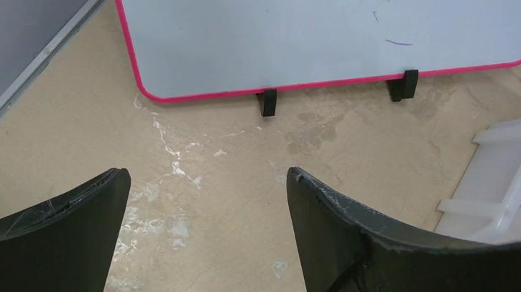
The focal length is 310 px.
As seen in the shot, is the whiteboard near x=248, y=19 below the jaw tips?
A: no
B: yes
A
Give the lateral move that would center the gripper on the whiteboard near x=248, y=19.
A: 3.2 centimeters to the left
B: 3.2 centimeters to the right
B
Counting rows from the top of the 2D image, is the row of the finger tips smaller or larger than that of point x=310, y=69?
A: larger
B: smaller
A
